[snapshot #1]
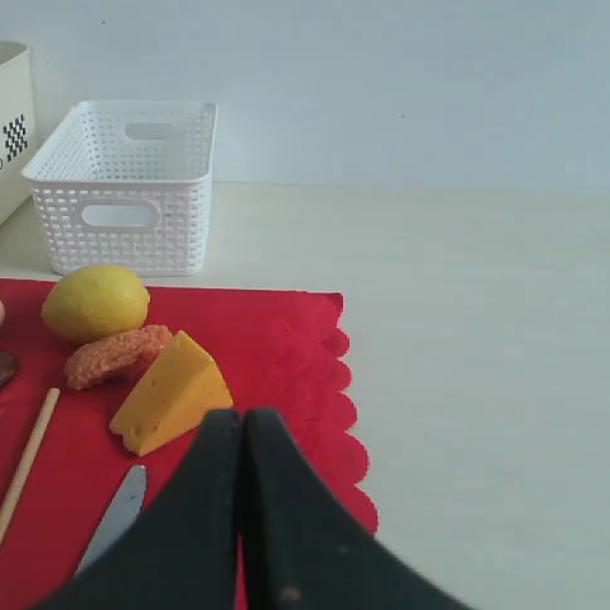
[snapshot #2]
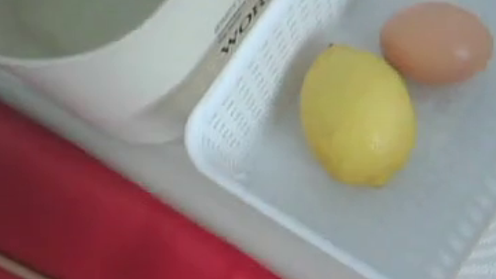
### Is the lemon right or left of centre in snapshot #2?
right

